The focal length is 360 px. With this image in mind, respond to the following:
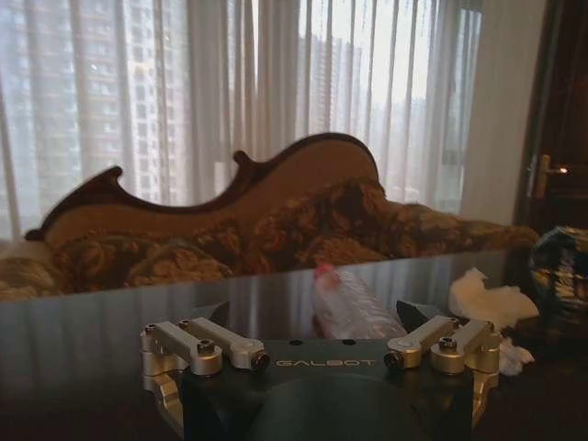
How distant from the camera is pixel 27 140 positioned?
1.873 meters

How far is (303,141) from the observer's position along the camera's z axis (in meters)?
1.849

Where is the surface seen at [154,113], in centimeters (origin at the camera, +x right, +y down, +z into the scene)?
(-81.7, -64.6, 209.0)

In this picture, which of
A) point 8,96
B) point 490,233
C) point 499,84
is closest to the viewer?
point 490,233

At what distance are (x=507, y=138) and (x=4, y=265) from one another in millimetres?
2514

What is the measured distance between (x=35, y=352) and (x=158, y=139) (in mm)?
2017

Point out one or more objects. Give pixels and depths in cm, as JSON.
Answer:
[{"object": "tissue", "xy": [490, 299], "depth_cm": 43.5}, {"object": "bottle", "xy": [354, 303], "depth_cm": 32.1}]

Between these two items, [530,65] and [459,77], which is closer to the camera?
[530,65]

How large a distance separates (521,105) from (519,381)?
2.225 metres

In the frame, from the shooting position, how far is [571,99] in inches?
76.67

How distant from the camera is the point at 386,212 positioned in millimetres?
1759

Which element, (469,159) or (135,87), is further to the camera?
(469,159)

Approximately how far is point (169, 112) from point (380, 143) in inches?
59.87

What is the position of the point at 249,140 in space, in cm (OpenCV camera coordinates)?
(-30.1, -55.2, 235.9)

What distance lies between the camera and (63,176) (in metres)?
1.971

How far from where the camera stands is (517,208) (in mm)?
2118

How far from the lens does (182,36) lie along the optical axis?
207.0 cm

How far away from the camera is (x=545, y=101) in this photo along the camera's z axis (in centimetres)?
193.2
